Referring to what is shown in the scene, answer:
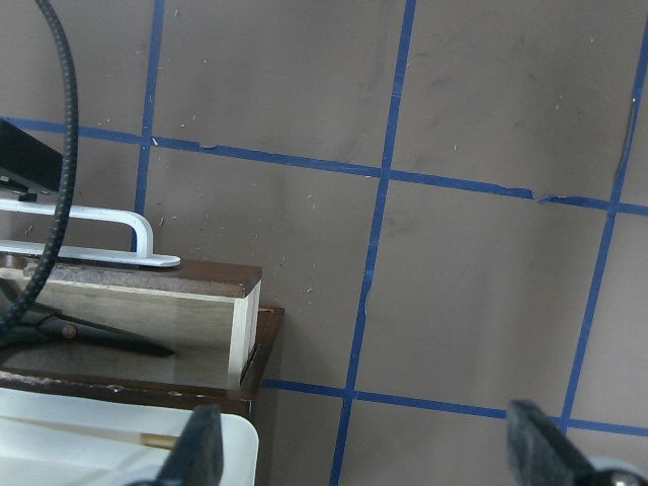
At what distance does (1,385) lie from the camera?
11.26 inches

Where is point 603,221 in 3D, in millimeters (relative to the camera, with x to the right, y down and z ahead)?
(287, -24, 484)

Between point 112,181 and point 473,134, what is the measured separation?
0.37 meters

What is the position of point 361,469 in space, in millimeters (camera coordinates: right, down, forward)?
(40, 248, 519)

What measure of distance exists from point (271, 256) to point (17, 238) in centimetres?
26.4

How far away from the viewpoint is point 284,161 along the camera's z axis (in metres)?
0.48

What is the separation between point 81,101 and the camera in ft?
1.53

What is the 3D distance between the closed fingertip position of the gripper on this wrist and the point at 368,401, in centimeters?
36.8

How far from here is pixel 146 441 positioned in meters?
0.29

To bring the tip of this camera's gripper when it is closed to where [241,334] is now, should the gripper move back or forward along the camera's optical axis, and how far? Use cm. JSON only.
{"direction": "forward", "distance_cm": 16.0}

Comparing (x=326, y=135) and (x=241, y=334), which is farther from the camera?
(x=326, y=135)

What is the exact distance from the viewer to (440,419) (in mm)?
512

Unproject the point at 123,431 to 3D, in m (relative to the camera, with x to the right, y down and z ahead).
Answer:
(-0.124, 0.115, 0.287)

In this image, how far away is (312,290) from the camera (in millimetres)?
493

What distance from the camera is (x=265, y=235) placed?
48.6 cm

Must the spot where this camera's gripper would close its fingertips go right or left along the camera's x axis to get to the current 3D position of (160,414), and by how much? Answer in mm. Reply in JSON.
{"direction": "left", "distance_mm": 113}

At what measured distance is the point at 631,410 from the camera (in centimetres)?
51.1

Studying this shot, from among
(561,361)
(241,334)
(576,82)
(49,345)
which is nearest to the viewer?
(241,334)

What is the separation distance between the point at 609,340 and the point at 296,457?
0.36 meters

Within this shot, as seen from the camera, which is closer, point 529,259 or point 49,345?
point 49,345

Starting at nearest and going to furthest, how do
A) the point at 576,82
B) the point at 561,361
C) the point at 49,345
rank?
the point at 49,345
the point at 576,82
the point at 561,361

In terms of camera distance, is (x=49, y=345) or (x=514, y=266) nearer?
(x=49, y=345)

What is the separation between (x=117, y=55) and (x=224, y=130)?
0.13 metres

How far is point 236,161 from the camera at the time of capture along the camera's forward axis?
476mm

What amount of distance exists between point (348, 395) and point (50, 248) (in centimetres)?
33.6

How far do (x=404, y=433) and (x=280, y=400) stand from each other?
0.14 m

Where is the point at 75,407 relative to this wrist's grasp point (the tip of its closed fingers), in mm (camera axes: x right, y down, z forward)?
(-165, 42, 126)
